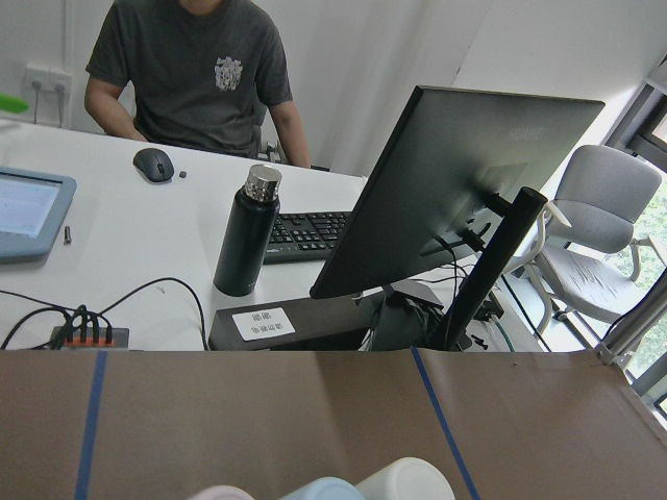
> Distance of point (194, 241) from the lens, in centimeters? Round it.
~88 cm
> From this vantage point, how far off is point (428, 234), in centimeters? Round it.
~71 cm
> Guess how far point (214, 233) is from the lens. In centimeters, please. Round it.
~92 cm
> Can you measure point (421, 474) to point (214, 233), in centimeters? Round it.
~67 cm
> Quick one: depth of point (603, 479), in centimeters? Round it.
~62 cm
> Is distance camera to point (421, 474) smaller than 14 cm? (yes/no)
no
